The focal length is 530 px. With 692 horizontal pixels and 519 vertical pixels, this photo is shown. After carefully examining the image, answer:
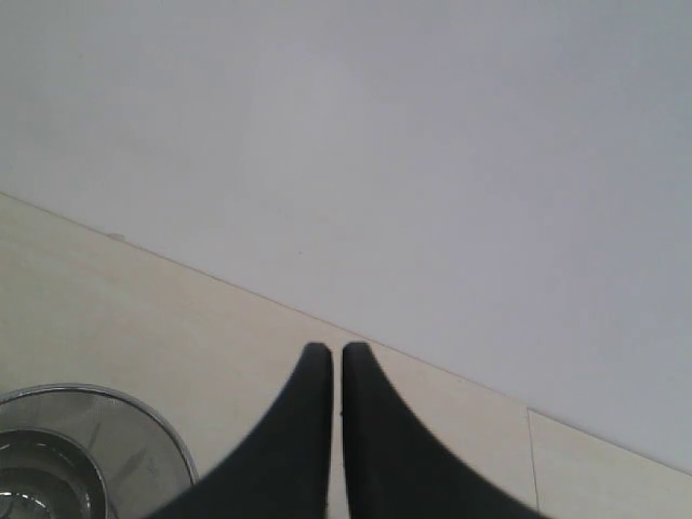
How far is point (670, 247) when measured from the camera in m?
0.536

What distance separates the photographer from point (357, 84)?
1.582ft

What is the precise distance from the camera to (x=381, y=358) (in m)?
0.699

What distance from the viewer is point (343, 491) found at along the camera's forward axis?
0.341 feet

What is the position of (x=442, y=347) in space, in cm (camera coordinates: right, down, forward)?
(12.7, 14.6, 69.6)

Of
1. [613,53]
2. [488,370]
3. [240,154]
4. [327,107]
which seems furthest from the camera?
[488,370]

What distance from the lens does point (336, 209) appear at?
1.893 feet

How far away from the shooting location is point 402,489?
0.212 ft

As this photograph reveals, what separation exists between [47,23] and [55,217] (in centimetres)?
25.0

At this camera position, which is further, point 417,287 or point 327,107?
point 417,287

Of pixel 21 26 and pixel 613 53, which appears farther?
pixel 21 26

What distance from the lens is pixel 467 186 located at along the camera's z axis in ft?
1.740

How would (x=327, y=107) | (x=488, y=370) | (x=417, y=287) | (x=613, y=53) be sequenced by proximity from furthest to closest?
(x=488, y=370) → (x=417, y=287) → (x=327, y=107) → (x=613, y=53)

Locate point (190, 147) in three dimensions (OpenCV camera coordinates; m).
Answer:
(-0.161, -0.092, 0.558)

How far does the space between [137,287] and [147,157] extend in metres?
0.160

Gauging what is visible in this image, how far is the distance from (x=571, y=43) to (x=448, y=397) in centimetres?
45.3

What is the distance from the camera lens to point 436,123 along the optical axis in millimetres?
493

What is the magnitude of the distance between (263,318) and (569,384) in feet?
1.328

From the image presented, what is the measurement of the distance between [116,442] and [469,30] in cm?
47.0

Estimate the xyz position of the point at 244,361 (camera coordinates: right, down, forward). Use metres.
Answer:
(-0.116, 0.147, 0.622)

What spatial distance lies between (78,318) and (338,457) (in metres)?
0.561

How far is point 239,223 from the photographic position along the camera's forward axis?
615 millimetres
